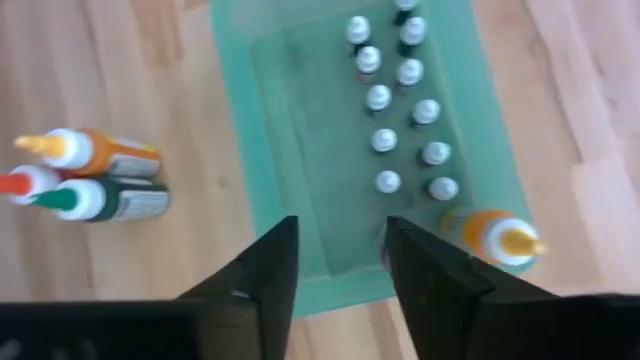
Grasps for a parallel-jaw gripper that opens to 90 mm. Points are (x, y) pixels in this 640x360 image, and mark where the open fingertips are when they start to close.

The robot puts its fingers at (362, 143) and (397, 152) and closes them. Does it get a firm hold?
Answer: Yes

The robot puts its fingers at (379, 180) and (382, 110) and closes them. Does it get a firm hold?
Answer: No

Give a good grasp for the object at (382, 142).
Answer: [[358, 144], [401, 146]]

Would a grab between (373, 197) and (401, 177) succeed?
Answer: Yes

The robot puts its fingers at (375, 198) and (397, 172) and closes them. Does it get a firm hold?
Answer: Yes

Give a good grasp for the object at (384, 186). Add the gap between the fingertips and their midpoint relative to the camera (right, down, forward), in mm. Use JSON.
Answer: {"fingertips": [[375, 163], [393, 203]], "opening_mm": 38, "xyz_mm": [56, 4, 280]}

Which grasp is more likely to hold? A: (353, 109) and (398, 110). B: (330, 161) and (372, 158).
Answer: A

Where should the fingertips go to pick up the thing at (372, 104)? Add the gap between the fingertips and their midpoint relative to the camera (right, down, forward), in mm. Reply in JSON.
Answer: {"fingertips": [[354, 106], [396, 105]], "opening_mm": 36, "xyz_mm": [50, -62, 284]}

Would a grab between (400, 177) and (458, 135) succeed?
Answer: Yes

